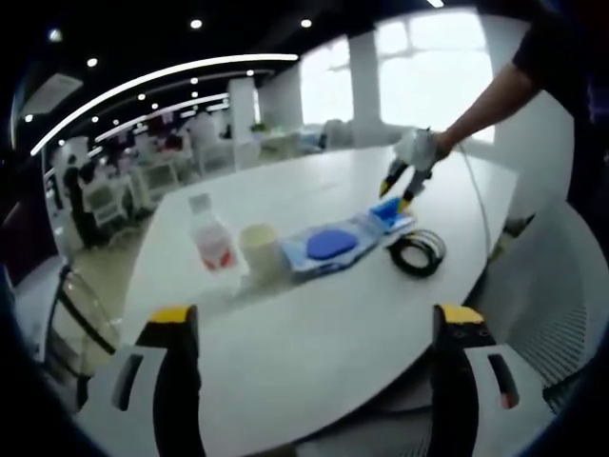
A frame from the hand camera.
Give me the range from the camera to the point at <177, 78>. Report lengths in cm.
Answer:
306.5 centimetres
Give me the range from the camera to the point at <206, 331>. Report lengths in cm.
Answer:
24.2 centimetres
Give me the range from the camera to the point at <456, 195>. Report lengths in cm.
Answer:
60.8 centimetres
Give me the range from the camera to the point at <164, 229>. Report lengths in cm.
Answer:
53.5 centimetres
Give me the range from the camera to the point at <290, 223>. Report lengths in cm.
Answer:
51.7 centimetres
